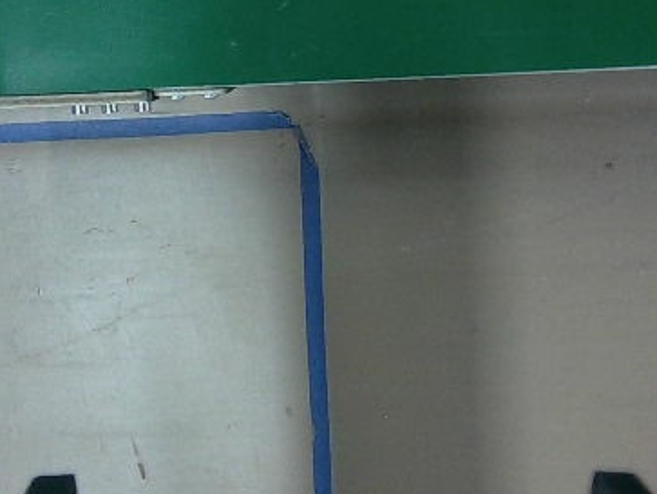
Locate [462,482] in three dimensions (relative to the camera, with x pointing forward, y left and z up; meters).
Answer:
(0.493, -0.075, -0.133)

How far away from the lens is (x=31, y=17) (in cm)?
35.5

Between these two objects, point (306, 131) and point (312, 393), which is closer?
point (306, 131)

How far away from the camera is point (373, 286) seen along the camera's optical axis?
0.464 meters

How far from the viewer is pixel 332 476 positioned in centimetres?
48.7

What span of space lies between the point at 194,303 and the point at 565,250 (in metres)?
0.204

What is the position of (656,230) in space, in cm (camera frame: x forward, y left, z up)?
(46.7, -17.7, 0.9)

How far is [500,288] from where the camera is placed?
1.539 feet

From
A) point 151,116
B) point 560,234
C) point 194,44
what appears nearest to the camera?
point 194,44

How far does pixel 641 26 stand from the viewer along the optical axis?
37.3 cm

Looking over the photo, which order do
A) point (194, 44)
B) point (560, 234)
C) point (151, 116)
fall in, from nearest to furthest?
point (194, 44) → point (151, 116) → point (560, 234)

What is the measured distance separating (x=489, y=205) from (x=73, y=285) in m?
0.230

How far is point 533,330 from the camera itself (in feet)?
1.560

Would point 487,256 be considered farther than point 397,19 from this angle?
Yes

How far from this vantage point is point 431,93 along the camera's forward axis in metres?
0.443

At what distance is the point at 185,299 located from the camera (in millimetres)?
459

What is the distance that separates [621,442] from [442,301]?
133 mm

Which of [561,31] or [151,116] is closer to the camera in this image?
[561,31]

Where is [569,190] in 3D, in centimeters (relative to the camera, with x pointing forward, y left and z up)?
(45.9, -12.9, 3.1)

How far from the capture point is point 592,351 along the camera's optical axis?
0.480 m

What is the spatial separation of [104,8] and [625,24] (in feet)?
0.752

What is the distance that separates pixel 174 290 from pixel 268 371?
0.228ft

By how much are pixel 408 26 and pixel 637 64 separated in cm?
10.3
